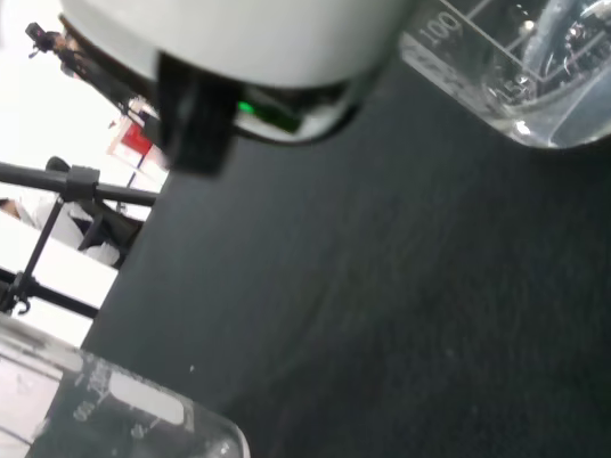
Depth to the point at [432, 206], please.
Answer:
17.2 centimetres
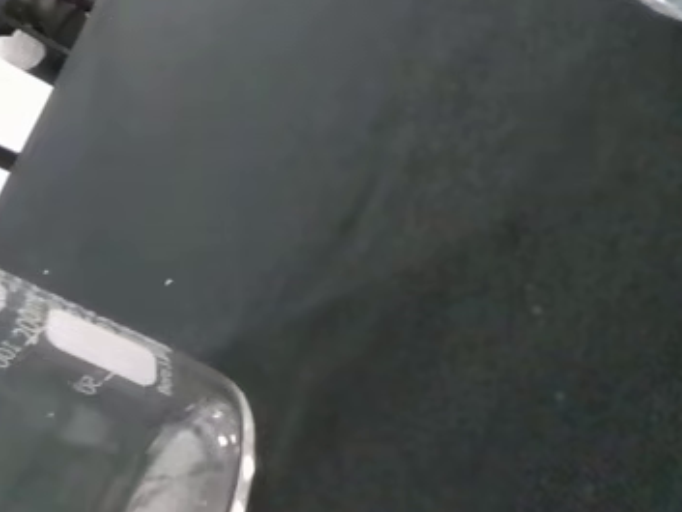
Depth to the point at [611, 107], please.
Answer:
16.6 centimetres
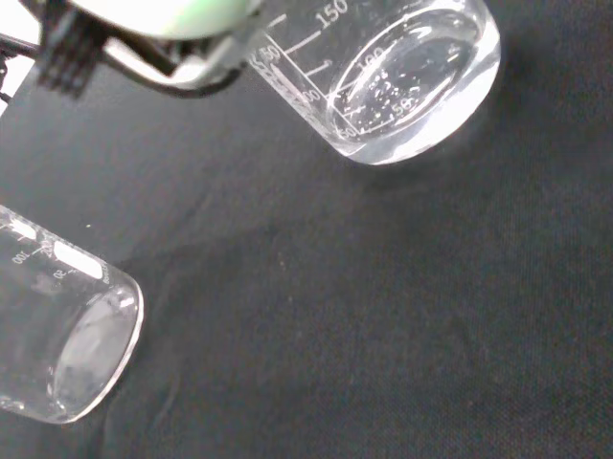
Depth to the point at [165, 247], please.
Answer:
25.2 centimetres
